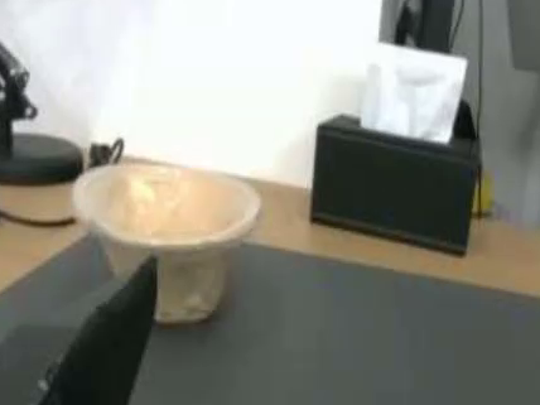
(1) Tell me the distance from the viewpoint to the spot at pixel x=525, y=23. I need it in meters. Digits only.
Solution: 2.022
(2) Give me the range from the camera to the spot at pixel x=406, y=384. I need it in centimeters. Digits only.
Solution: 45.5
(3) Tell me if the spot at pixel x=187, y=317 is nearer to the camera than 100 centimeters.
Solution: yes
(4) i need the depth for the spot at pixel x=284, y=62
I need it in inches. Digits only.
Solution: 37.0
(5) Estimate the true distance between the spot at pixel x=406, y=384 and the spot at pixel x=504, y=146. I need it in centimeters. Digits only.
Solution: 272.8
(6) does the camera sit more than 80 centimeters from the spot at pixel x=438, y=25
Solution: yes
